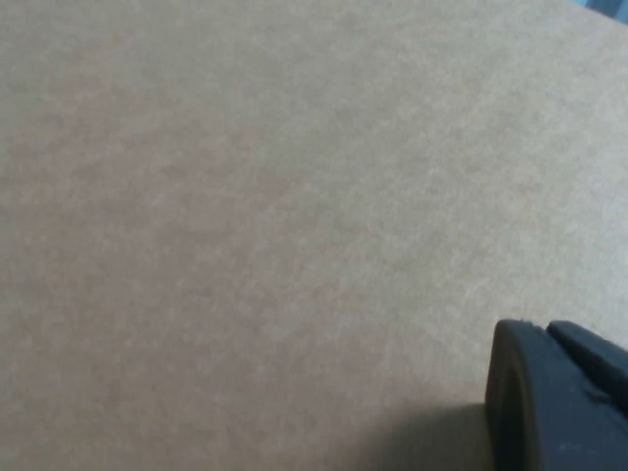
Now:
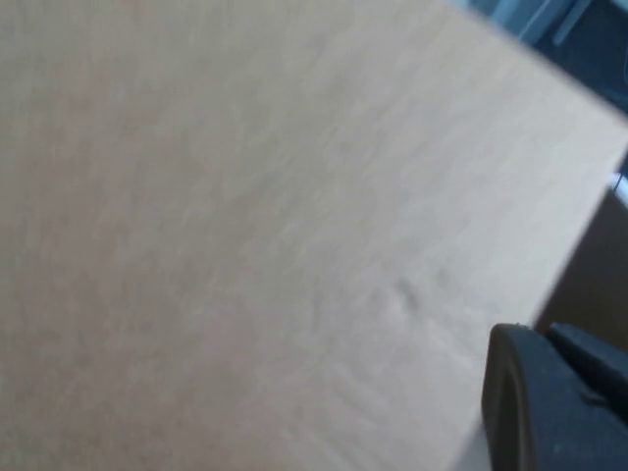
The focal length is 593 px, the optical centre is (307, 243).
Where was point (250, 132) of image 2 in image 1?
[420, 164]
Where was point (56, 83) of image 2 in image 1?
[200, 134]
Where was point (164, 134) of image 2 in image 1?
[324, 177]
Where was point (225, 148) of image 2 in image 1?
[395, 186]
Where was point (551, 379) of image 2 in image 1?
on the gripper
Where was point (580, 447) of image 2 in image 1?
on the gripper
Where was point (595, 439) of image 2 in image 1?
on the gripper
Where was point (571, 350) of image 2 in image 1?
on the gripper
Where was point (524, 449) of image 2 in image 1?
on the gripper
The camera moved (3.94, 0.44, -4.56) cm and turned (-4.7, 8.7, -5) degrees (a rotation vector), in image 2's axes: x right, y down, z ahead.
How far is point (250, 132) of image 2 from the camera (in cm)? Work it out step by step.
In image 1: (420, 164)
Lens distortion: small
Without the rotation = (420, 164) rotated by (4.7, -8.7, 5) degrees = (338, 122)
Disparity in x = 338 - 250 = 88 px
Pixels from centre = 338 - 307 = 31 px
Depth = (focal length · move right - pixels from centre · move ahead) / disparity = (593 · 3.94 - 31 · (-4.56)) / 88 = (2336.42 - (-141.36)) / 88 = 2477.78 / 88 = 28.2 cm
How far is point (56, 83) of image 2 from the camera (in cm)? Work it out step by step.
In image 1: (200, 134)
Lens distortion: small
Without the rotation = (200, 134) rotated by (4.7, -8.7, 5) degrees = (113, 64)
Disparity in x = 113 - 56 = 57 px
Pixels from centre = 113 - 307 = -194 px
Depth = (focal length · move right - pixels from centre · move ahead) / disparity = (593 · 3.94 - (-194) · (-4.56)) / 57 = (2336.42 - 884.64) / 57 = 1451.78 / 57 = 25.5 cm
